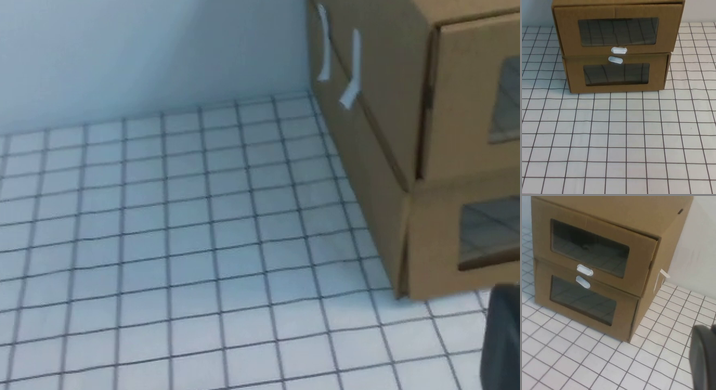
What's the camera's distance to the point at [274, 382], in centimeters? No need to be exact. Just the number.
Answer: 56
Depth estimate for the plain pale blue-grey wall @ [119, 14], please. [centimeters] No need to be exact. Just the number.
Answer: 73
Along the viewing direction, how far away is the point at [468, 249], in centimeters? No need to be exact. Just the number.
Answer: 58
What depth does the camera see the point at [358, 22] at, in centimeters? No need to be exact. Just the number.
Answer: 55
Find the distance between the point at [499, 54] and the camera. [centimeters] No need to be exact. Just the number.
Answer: 42
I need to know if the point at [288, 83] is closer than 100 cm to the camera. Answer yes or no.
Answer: Yes
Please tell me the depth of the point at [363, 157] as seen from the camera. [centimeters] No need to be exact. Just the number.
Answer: 62
